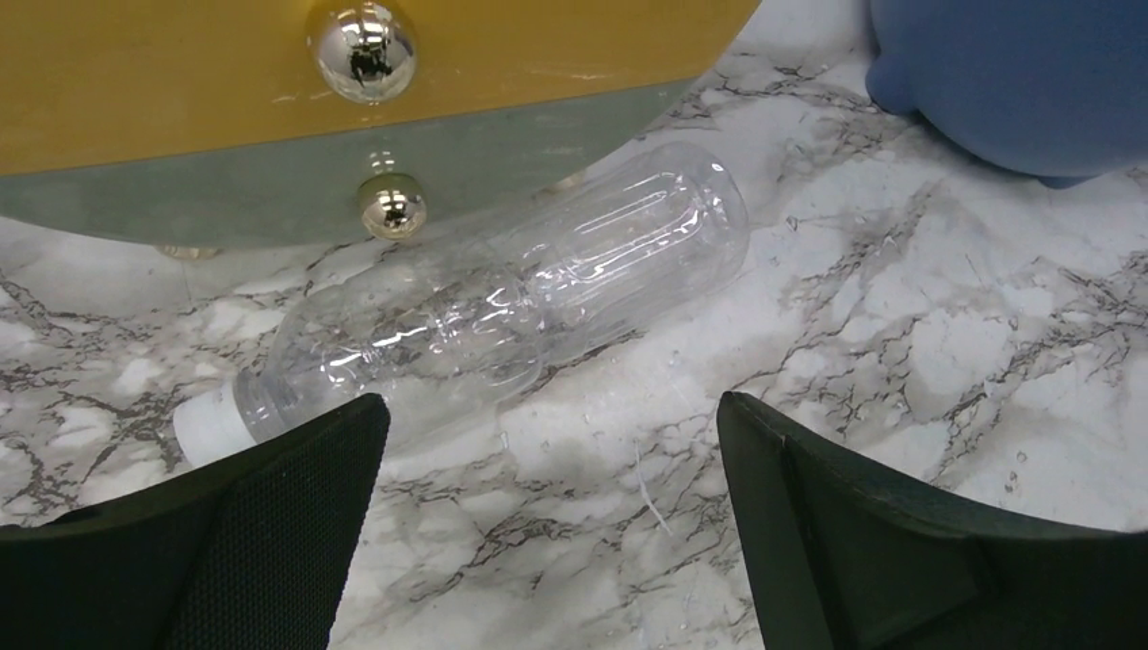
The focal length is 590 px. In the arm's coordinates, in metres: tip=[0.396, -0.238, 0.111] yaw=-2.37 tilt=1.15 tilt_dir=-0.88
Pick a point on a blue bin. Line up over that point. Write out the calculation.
Blue bin: at (1018, 71)
Going straight down, the gripper lands at: (511, 440)
Gap right in the image ~ 0.218 m
Gap up in the image ~ 0.164 m
Image right, in the arm's axes = (cos(yaw), sin(yaw)) = (cos(-2.37), sin(-2.37)) = (-0.717, -0.697)
Image up, in the arm's axes = (-sin(yaw), cos(yaw)) = (0.697, -0.717)
Move = gap right * image right + gap up * image up = 0.218 * (-0.717, -0.697) + 0.164 * (0.697, -0.717) = (-0.042, -0.270) m
Target = tip + move = (0.396, -0.238) + (-0.042, -0.270) = (0.354, -0.508) m
Distance to move = sqrt((-0.042)**2 + (-0.270)**2) = 0.273 m
Lined up already (within 0.02 m)? 0.273 >= 0.02, so no
